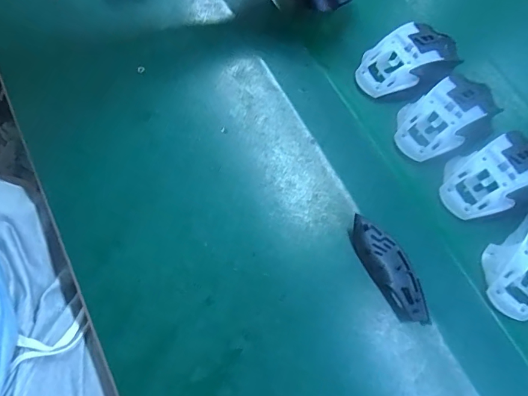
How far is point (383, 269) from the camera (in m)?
0.34
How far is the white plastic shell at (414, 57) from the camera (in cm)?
42.7
